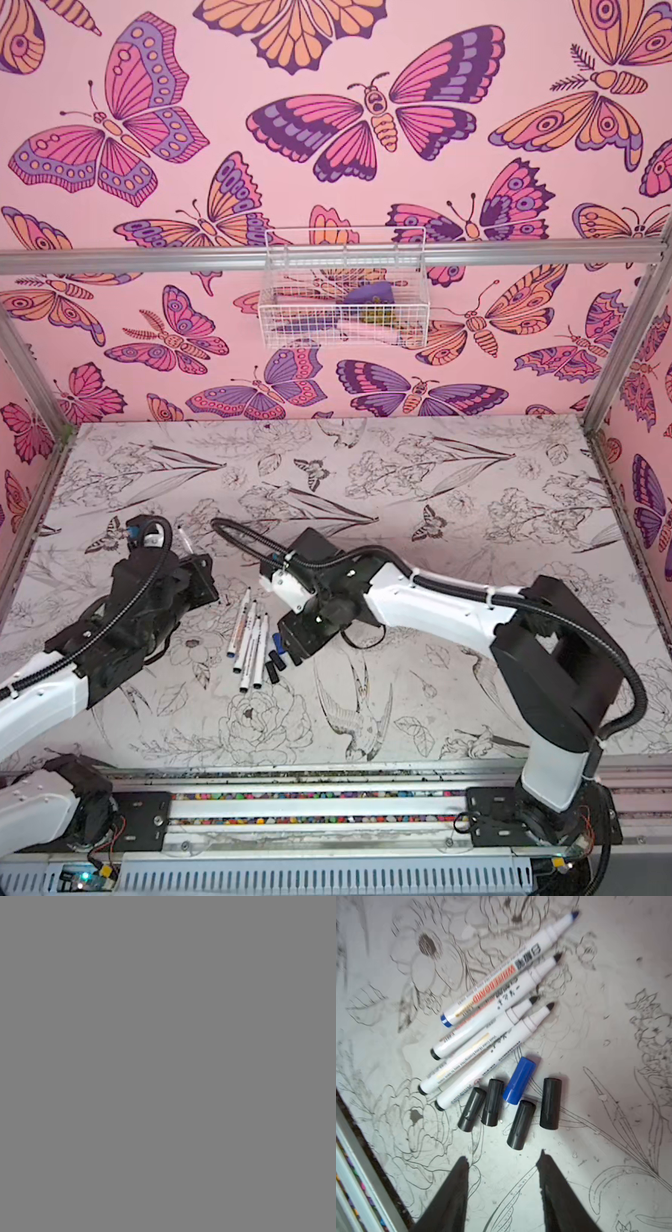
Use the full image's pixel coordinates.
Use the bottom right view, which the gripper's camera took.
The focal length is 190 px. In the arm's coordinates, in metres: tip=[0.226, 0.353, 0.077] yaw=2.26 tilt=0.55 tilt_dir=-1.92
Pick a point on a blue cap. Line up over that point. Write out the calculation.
Blue cap: pixel (520, 1081)
Going straight down, the gripper lands at: (521, 1130)
Error right in the image ~ -0.001 m
Error up in the image ~ 0.035 m
Image right, in the arm's axes = (cos(yaw), sin(yaw)) = (cos(2.26), sin(2.26)) = (-0.636, 0.772)
Image up, in the arm's axes = (-sin(yaw), cos(yaw)) = (-0.772, -0.636)
Move = error right * image right + error up * image up = -0.001 * (-0.636, 0.772) + 0.035 * (-0.772, -0.636) = (-0.026, -0.023) m
Goal = tip + move = (0.226, 0.353) + (-0.026, -0.023) = (0.200, 0.330) m
Distance to move = sqrt((-0.026)**2 + (-0.023)**2) = 0.035 m
Already lined up (within 0.02 m)? 0.035 >= 0.02, so no
